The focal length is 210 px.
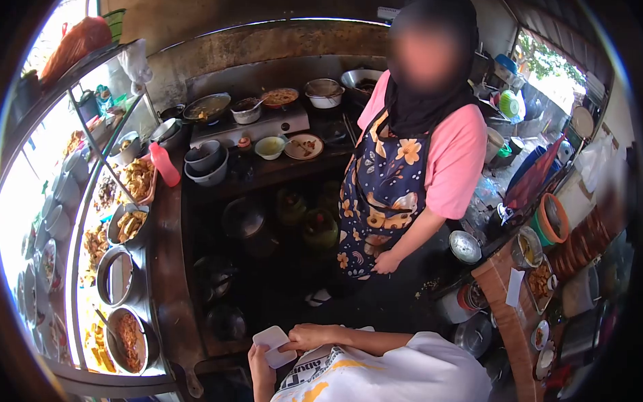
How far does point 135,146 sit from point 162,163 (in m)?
0.400

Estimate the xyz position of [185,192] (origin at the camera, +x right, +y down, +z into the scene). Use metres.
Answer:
(-0.623, -0.034, 0.816)

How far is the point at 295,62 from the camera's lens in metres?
1.222

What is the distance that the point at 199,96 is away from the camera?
1163mm

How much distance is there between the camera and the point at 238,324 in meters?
1.035

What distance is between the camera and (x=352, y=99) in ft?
4.350

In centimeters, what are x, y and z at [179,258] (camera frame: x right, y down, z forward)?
(-51.5, 21.6, 62.0)

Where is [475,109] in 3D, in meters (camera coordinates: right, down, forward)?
(0.365, -0.212, 0.362)

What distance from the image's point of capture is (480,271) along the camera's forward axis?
0.798m

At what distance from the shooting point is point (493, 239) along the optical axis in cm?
152.6

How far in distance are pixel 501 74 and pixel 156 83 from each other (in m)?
3.560

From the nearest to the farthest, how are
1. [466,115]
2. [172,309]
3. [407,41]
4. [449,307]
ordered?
[407,41], [466,115], [172,309], [449,307]

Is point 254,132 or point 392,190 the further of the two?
point 254,132

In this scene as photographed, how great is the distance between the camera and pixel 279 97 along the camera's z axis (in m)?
1.170

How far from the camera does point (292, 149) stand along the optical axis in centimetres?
108.2

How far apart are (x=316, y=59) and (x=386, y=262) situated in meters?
1.367

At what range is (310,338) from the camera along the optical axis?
0.376 m

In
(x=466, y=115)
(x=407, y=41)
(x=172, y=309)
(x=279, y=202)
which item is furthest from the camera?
(x=279, y=202)

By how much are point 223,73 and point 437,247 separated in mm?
2090

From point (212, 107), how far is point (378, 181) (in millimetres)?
1062

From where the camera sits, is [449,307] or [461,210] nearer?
[461,210]

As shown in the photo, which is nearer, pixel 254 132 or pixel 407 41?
pixel 407 41

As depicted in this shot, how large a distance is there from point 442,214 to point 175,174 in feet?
3.474
